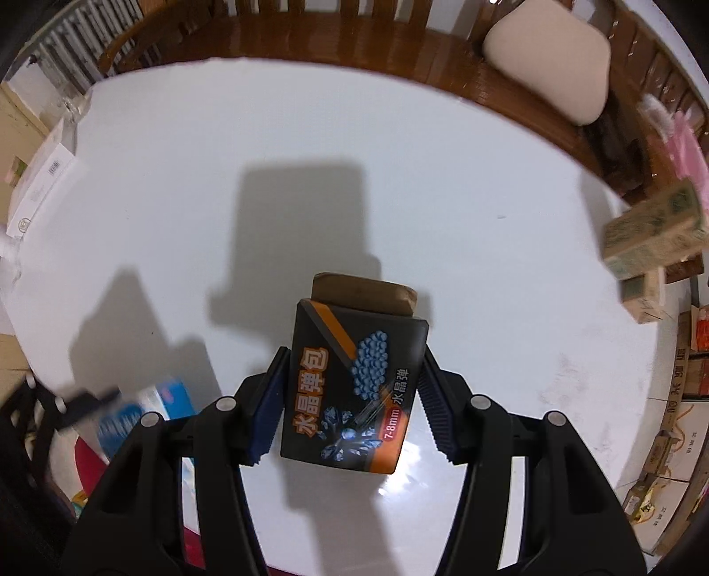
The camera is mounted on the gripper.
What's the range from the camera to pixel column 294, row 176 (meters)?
0.22 m
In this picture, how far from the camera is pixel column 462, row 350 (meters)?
0.19 m
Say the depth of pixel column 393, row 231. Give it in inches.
8 in
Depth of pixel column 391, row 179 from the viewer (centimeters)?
22 cm
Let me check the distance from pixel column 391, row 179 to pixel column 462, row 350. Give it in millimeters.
152 mm
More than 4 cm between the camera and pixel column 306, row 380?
Yes
